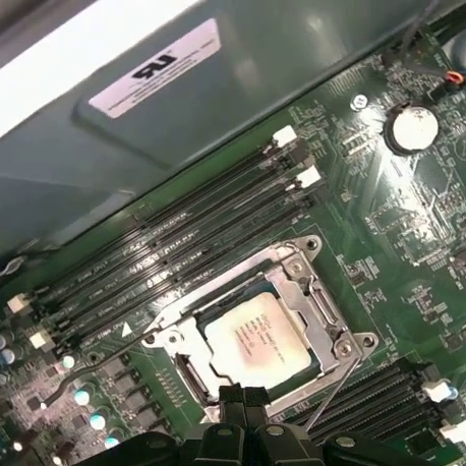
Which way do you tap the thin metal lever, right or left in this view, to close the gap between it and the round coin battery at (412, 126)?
right
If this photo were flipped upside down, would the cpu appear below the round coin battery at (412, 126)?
no
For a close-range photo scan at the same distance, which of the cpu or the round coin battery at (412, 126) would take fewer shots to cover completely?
the round coin battery
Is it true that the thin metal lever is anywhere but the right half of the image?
no
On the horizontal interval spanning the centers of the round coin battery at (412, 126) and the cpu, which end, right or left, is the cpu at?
left
